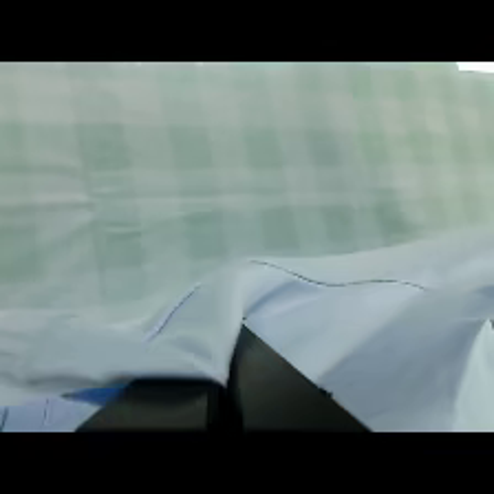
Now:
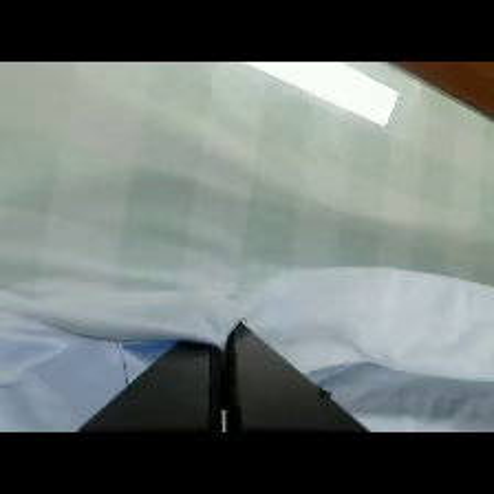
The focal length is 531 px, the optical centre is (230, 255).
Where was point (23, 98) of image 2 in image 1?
out of view
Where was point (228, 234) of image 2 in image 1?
[65, 155]
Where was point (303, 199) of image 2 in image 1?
[125, 112]
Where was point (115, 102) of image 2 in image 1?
out of view
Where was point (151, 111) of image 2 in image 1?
out of view
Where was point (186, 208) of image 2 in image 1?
[20, 142]
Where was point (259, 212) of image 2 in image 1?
[88, 131]
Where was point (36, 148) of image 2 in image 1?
out of view
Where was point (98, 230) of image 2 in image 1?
out of view
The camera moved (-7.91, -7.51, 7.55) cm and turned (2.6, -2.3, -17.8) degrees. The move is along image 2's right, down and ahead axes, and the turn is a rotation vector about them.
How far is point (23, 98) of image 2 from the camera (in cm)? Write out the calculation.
Same point in image 1: out of view, so can't triangulate
Estimated depth: about 26.3 cm
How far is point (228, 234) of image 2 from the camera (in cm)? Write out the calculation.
Same point in image 1: (65, 155)
Lens distortion: small
Without the rotation = (65, 155) rotated by (-2.6, 2.3, 17.8) degrees = (123, 139)
Disparity in x = 123 - 228 = -105 px
Pixels from centre = 123 - 230 = -107 px
Depth = (focal length * move right - pixels from centre * move ahead) / disparity = (531 * (-7.91) - (-107) * 7.55) / (-105) = (-4200.21 - (-807.85)) / (-105) = -3392.36 / (-105) = 32.3 cm
